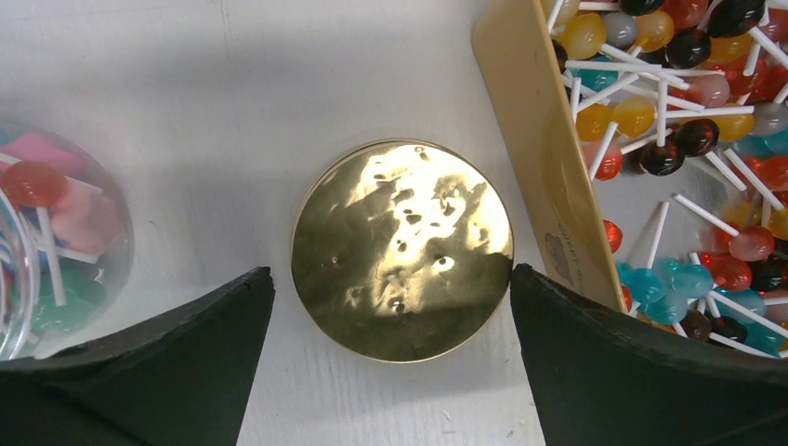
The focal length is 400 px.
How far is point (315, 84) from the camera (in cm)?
14.7
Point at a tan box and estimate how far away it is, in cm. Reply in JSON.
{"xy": [513, 45], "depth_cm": 11.9}
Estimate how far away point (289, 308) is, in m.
0.157
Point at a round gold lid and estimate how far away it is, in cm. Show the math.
Location: (400, 262)
Edge pixels: (340, 344), (463, 160)
Span in pixels = sqrt((463 - 340)^2 + (344 - 160)^2) = 221 px
Real span ≈ 8.1 cm
Depth = focal length * real span / span in pixels = 400 * 8.1 / 221 = 14.7 cm
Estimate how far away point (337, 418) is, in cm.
16.4
